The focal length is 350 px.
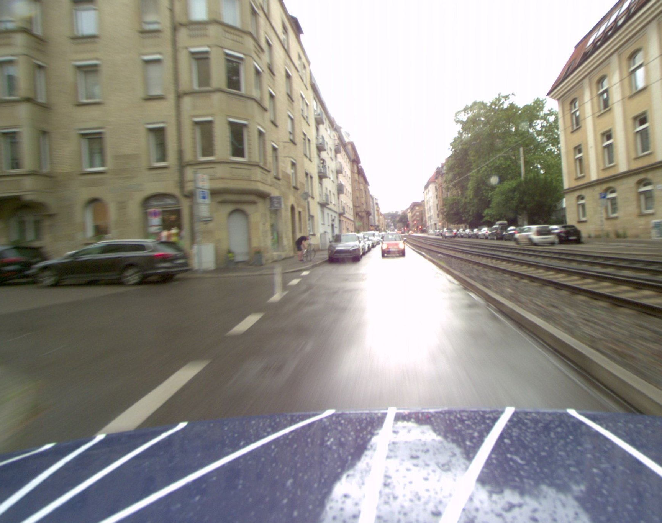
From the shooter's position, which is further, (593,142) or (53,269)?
(593,142)

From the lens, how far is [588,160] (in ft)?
81.0

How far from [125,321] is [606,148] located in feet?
99.6

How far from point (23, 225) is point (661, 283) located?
25.7 meters

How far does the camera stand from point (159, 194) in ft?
57.8

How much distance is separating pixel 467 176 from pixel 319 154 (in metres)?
35.9

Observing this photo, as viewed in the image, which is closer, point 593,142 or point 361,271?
point 361,271

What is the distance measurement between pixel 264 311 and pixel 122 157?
1405cm

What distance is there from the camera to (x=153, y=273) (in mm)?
12518

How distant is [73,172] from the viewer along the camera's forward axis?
18.5 metres

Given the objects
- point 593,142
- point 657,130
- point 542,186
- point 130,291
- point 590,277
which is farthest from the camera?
point 542,186

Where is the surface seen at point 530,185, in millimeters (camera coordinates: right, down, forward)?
(22203, -8438, 34882)

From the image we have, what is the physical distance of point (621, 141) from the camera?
66.9 feet

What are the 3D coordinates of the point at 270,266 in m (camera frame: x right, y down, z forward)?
(-2.77, 0.15, 18.22)

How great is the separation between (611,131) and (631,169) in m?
4.61

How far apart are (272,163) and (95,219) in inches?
370

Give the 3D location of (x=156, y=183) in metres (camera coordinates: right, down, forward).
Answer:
(-7.80, -3.69, 17.60)

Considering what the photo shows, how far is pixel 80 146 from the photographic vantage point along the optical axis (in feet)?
60.6

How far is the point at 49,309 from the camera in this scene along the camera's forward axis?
944 centimetres

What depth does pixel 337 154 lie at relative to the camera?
1792 inches

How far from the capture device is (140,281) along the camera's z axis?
12.6 metres

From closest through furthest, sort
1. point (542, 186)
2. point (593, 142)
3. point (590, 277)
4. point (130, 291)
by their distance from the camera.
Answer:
point (590, 277) → point (130, 291) → point (593, 142) → point (542, 186)
